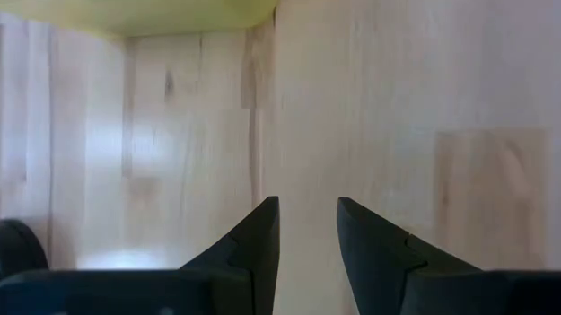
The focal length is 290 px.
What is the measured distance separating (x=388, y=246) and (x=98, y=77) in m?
0.263

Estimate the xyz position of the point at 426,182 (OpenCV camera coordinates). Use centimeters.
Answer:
(7.3, 1.2, 14.3)

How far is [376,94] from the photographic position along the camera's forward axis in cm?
15.4

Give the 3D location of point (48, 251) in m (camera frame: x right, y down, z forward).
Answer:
(-0.212, 0.086, 0.264)

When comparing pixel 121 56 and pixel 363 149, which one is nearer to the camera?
pixel 363 149

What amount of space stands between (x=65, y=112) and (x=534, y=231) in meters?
0.338

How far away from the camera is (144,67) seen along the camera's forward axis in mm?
221

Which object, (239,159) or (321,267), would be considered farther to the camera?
(239,159)

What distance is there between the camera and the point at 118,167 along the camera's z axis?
0.230 meters

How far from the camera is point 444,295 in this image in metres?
0.046

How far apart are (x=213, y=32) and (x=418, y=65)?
0.132 metres

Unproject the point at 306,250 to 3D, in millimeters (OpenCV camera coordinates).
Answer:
(15, 54, 167)

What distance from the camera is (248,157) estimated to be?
18.4 centimetres

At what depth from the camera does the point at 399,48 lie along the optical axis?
0.492ft

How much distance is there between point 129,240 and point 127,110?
0.332 feet

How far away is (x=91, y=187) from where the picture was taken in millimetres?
242

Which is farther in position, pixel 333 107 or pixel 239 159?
pixel 239 159

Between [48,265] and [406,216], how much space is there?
0.308 metres

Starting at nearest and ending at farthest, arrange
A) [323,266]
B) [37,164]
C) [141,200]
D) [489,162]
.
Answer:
[489,162], [323,266], [141,200], [37,164]

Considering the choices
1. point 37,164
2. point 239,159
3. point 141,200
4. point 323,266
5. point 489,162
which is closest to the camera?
point 489,162

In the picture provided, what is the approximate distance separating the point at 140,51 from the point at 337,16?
15.2 centimetres

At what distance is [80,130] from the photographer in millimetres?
249

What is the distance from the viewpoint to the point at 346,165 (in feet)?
0.523
